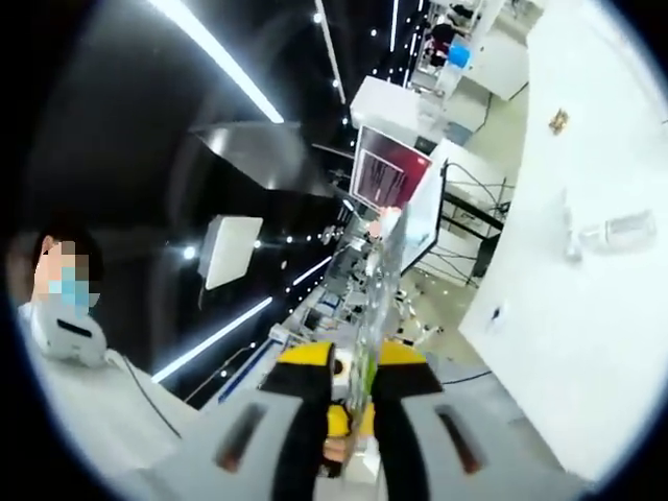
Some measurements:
The camera sees the surface at <433, 350> at a depth of 1.81 m.
The Euclidean distance from the surface at <433, 350> to the surface at <315, 68> measures 4.00 m.
Between the surface at <502, 187> and the surface at <315, 68>, the object deeper in the scene is the surface at <315, 68>.
The z-distance from the camera to the surface at <233, 228> is 2.38 m.
Relative to the camera, the surface at <384, 103> sits at a depth of 3.71 m.
The z-distance from the camera to the surface at <278, 186> is 0.86 m.
Looking through the camera, the surface at <454, 272> is about 1.78 m away.
